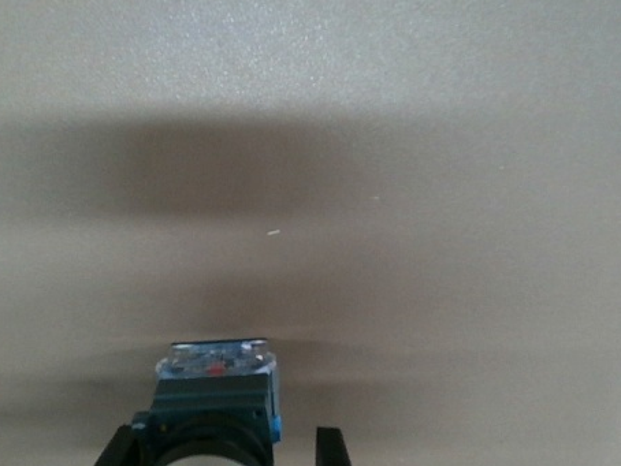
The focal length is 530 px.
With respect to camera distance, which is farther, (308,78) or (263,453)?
(308,78)

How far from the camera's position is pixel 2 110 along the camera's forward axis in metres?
0.15

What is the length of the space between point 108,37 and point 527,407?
18.5 cm

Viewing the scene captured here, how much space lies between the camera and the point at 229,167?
0.16 m

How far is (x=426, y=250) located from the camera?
0.17 metres

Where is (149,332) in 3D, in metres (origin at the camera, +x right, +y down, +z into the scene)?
(-0.054, 0.033, 0.171)

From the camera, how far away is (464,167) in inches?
6.69

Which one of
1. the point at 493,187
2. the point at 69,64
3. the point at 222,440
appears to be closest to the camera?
the point at 222,440

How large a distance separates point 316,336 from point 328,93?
78 millimetres

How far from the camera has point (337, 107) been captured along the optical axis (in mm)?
162

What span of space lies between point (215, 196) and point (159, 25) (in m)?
0.05

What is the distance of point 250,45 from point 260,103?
16mm

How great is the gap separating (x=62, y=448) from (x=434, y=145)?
0.16m

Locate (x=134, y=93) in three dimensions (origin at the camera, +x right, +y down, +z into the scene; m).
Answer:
(-0.052, -0.041, 0.155)

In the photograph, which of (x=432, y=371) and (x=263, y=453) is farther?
(x=432, y=371)

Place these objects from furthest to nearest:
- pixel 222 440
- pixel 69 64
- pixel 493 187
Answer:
pixel 493 187 > pixel 69 64 > pixel 222 440

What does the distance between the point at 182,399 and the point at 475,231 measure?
0.10 m

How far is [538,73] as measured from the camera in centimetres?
16.6

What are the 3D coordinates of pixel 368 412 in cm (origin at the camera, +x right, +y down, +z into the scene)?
(2.0, 6.3, 18.5)

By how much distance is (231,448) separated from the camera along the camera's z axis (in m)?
0.12

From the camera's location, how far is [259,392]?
0.14 metres

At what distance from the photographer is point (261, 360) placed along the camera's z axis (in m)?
0.16
